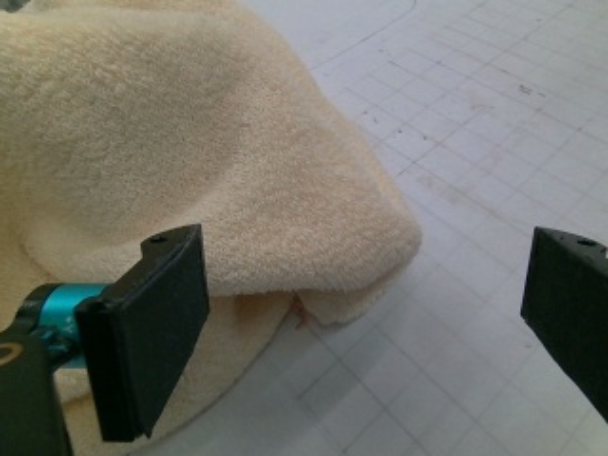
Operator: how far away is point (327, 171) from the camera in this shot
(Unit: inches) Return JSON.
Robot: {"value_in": 5.5}
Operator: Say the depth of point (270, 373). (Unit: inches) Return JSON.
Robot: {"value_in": 6.1}
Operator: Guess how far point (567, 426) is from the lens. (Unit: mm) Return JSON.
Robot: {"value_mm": 132}
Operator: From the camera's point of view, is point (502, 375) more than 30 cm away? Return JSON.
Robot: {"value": false}
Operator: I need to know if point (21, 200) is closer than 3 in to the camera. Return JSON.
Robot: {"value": false}
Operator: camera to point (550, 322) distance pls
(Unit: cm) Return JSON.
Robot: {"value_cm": 8.9}
